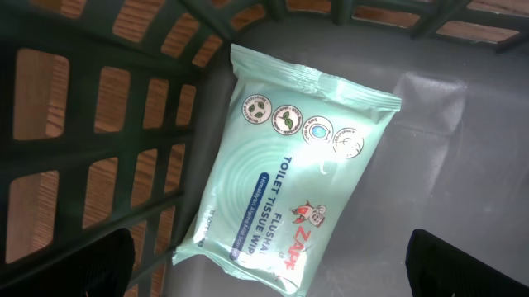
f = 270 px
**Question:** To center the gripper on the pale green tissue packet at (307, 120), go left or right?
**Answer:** Right.

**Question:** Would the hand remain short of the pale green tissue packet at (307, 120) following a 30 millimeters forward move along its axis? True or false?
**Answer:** True.

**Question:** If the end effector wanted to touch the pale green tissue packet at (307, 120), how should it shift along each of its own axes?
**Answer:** Right by 21 millimeters / up by 28 millimeters / forward by 51 millimeters.

